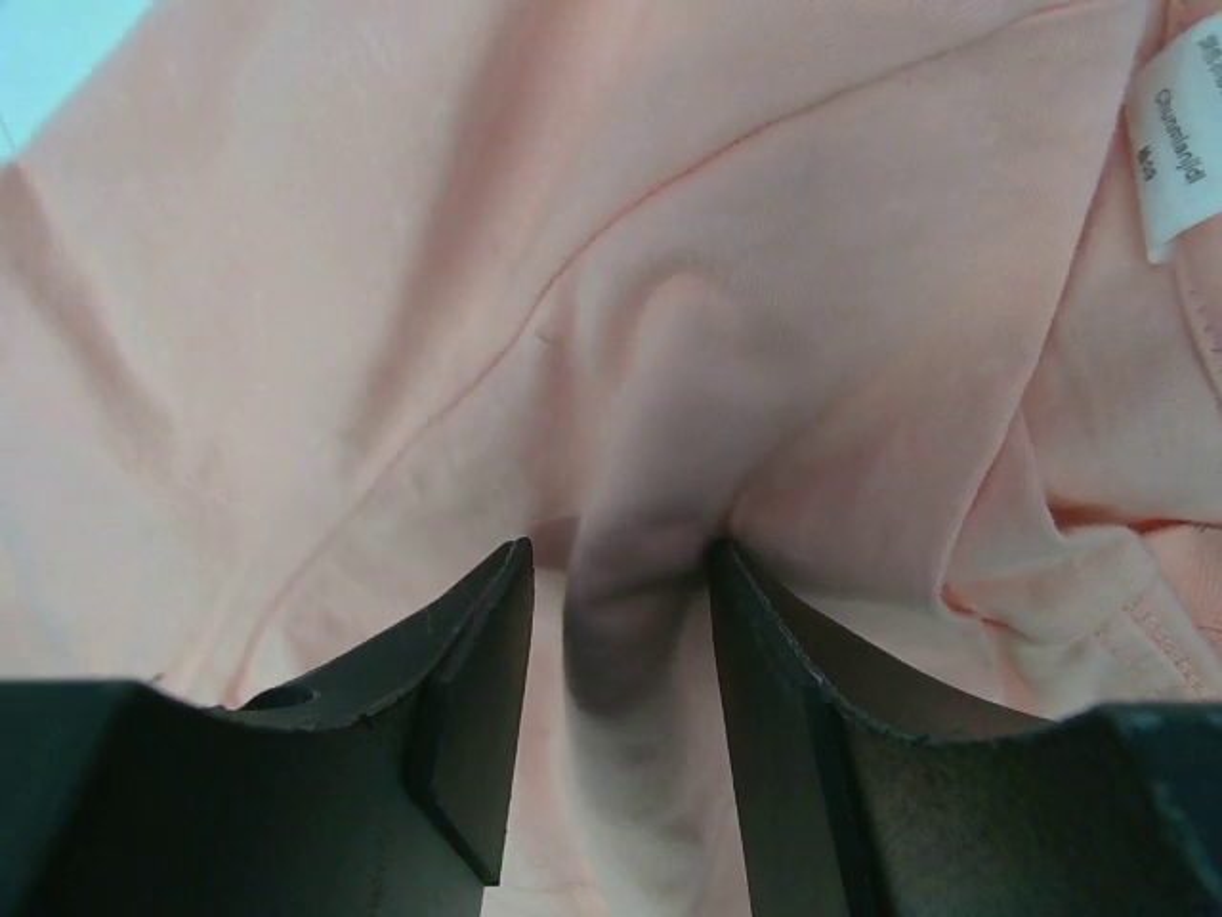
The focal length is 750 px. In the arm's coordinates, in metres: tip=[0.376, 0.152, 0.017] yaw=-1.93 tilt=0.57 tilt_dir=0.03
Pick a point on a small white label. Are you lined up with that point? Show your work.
Small white label: at (1173, 106)
Going straight down, the gripper lands at: (622, 554)
Offset right in the picture ≈ 0.081 m
Offset up in the picture ≈ 0.081 m
Picture right, in the arm's axes = (cos(yaw), sin(yaw)) = (cos(-1.93), sin(-1.93)) = (-0.352, -0.936)
Picture up, in the arm's axes = (-sin(yaw), cos(yaw)) = (0.936, -0.352)
Move = offset right × picture right + offset up × picture up = 0.081 × (-0.352, -0.936) + 0.081 × (0.936, -0.352) = (0.047, -0.104) m
New position = tip + move = (0.376, 0.152) + (0.047, -0.104) = (0.423, 0.048) m
Distance to move = √(0.047² + (-0.104)²) = 0.114 m
Lined up (within 0.02 m)? 0.114 ≥ 0.02, so no
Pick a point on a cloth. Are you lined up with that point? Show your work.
Cloth: at (384, 287)
Going straight down, the gripper lands at: (622, 554)
Offset right in the picture ≈ -0.049 m
Offset up in the picture ≈ 0.052 m
Picture right, in the arm's axes = (cos(yaw), sin(yaw)) = (cos(-1.93), sin(-1.93)) = (-0.352, -0.936)
Picture up, in the arm's axes = (-sin(yaw), cos(yaw)) = (0.936, -0.352)
Move = offset right × picture right + offset up × picture up = -0.049 × (-0.352, -0.936) + 0.052 × (0.936, -0.352) = (0.066, 0.028) m
New position = tip + move = (0.376, 0.152) + (0.066, 0.028) = (0.442, 0.180) m
Distance to move = √(0.066² + 0.028²) = 0.072 m
Lined up (within 0.02 m)? 0.072 ≥ 0.02, so no
